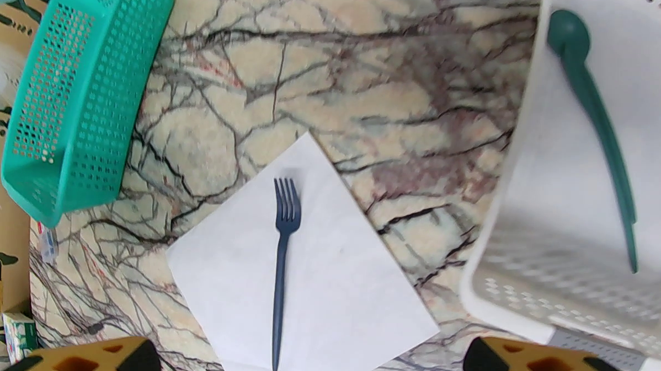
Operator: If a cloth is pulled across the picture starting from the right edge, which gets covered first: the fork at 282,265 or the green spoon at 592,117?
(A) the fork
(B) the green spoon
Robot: B
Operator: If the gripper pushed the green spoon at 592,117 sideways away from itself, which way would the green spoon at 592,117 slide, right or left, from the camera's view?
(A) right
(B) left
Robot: A
